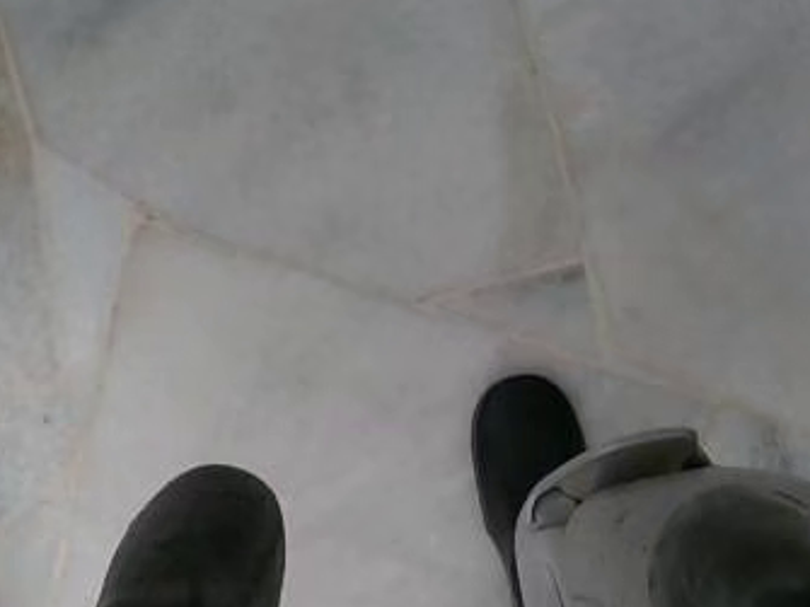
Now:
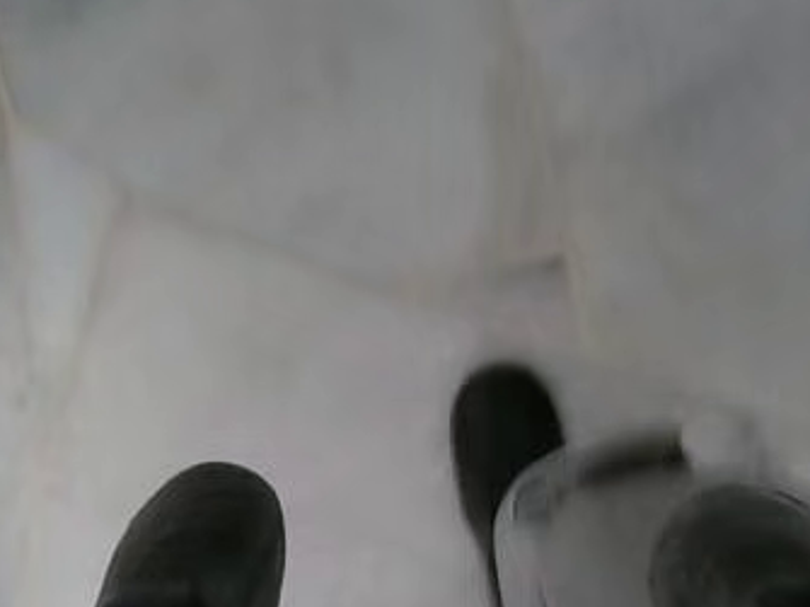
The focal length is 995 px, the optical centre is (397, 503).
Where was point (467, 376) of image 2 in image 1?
[488, 387]
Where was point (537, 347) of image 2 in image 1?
[558, 357]
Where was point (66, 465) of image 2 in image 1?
[91, 482]
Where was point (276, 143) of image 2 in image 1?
[295, 161]
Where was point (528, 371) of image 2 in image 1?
[548, 381]
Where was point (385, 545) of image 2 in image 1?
[408, 557]
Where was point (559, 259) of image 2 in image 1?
[578, 270]
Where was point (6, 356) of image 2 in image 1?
[31, 376]
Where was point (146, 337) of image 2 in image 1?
[168, 354]
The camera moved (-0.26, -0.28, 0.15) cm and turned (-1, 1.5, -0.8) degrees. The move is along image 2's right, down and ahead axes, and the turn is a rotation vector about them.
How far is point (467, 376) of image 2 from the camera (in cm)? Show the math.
Match in image 1: (488, 387)
Lens distortion: small
With the camera's turn undone = (488, 387) rotated by (1, -1.5, 0.8) degrees = (464, 371)
Shift in y = 371 - 376 = -5 px, too small to triangulate
Depth by eye ~ 63.1 cm
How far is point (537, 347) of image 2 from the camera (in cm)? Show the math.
Match in image 1: (558, 357)
Lens distortion: small
With the camera's turn undone = (558, 357) rotated by (1, -1.5, 0.8) degrees = (534, 342)
Shift in y = 342 - 347 = -5 px, too small to triangulate
Depth by eye ~ 62.9 cm
